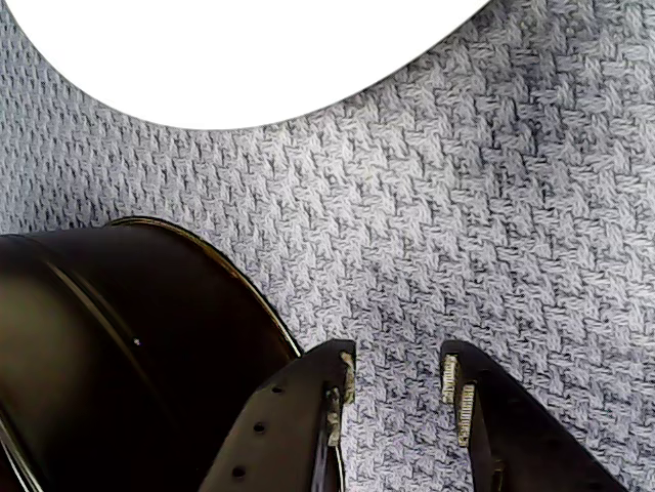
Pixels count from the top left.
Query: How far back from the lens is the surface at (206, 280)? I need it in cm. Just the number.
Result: 18
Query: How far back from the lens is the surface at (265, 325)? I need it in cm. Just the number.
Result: 19
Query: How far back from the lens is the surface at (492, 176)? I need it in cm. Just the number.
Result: 14
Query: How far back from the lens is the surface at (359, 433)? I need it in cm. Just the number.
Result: 19
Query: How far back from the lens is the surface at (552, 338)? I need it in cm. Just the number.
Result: 14
